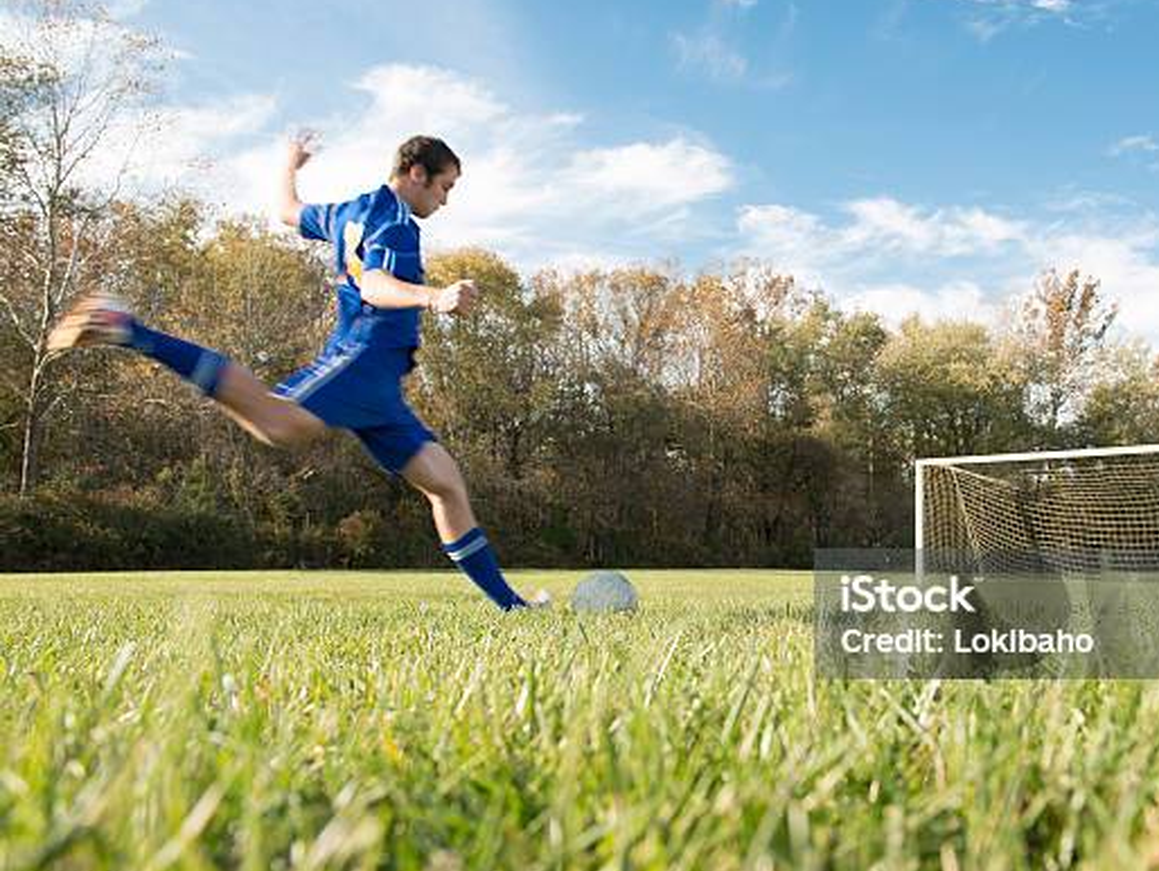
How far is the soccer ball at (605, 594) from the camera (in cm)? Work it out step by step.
Edges: (571, 597), (638, 595)
Physical span ≈ 38.0 cm
Span in pixels = √((638 - 571)² + (597 - 595)²) = 67 px
Focal length ≈ 1050 px
Depth = focal length · physical span / span in pixels = 1050 · 38.0 / 67 = 595.5 cm
